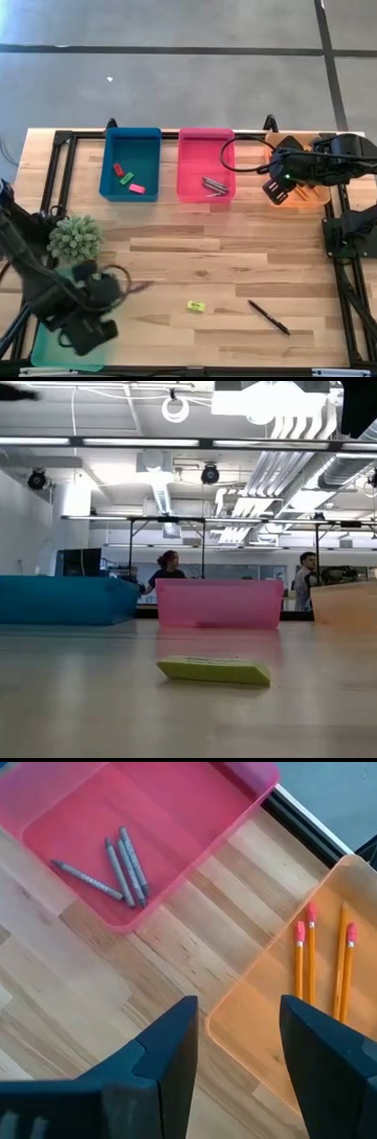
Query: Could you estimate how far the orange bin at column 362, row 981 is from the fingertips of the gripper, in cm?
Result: 36 centimetres
